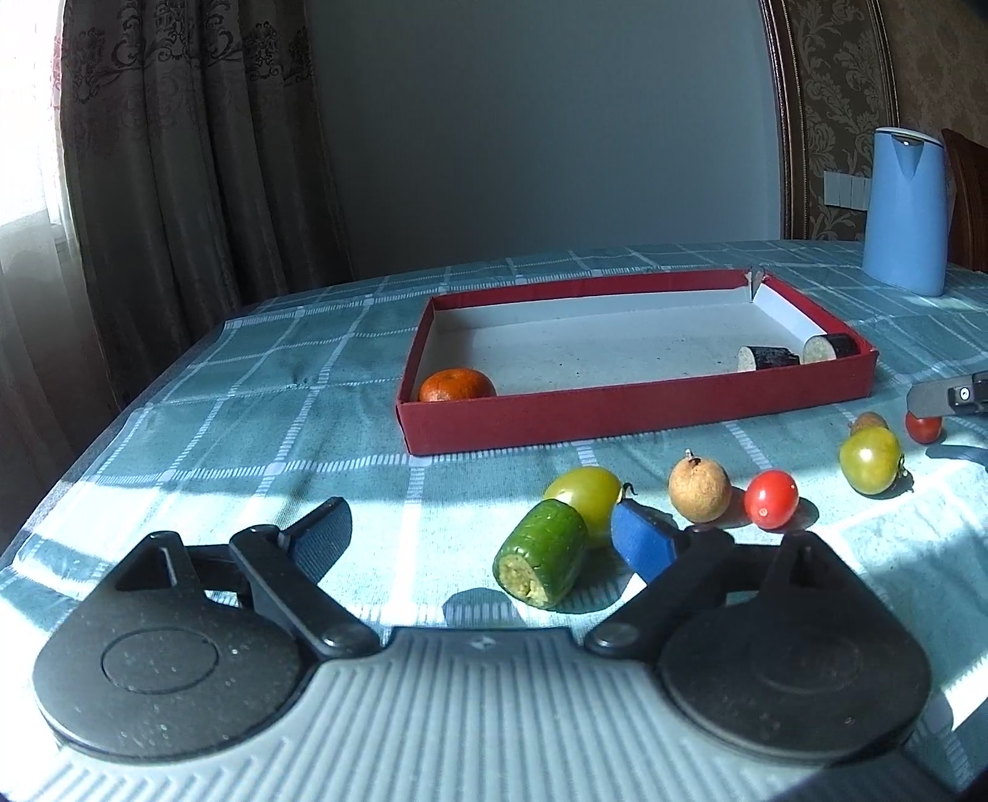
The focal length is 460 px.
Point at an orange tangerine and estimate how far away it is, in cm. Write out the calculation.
Location: (457, 386)
Edges: (420, 387), (491, 381)
Span in pixels = √((491 - 420)² + (387 - 381)²) = 71 px
Real span ≈ 3.9 cm
Distance from the camera = focal length × real span / span in pixels = 460 × 3.9 / 71 = 25.3 cm
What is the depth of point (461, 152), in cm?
110.4
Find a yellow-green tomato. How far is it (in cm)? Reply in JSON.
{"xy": [587, 494], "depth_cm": 16.9}
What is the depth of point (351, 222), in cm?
124.5
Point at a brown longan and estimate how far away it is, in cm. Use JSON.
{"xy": [699, 485], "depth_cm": 17.4}
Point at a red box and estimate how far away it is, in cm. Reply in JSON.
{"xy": [636, 411], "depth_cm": 23.4}
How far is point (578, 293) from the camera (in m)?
0.393
